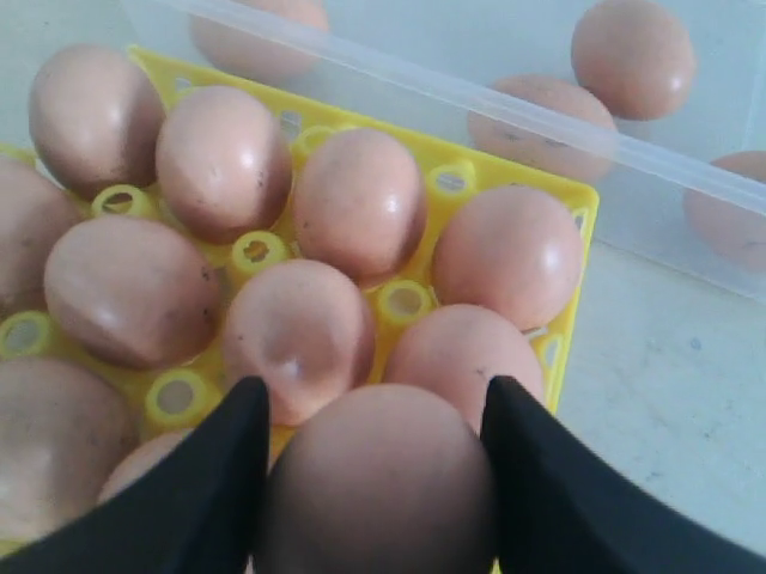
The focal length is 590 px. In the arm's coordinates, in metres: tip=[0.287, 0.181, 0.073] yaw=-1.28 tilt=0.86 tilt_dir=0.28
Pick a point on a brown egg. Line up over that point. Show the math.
Brown egg: pixel (377, 478)
Where the gripper would land: (378, 419)
Gap right in the picture ≈ 0.000 m
Gap up in the picture ≈ -0.016 m
Picture right, in the arm's axes = (cos(yaw), sin(yaw)) = (cos(-1.28), sin(-1.28)) = (0.287, -0.958)
Picture up, in the arm's axes = (-sin(yaw), cos(yaw)) = (0.958, 0.287)
Move = gap right × picture right + gap up × picture up = 0.000 × (0.287, -0.958) + (-0.016) × (0.958, 0.287) = (-0.015, -0.005) m
New position = tip + move = (0.287, 0.181) + (-0.015, -0.005) = (0.272, 0.176) m
Distance to move = √((-0.015)² + (-0.005)²) = 0.016 m
Lined up before the move (within 0.02 m)? 0.016 < 0.02, so yes
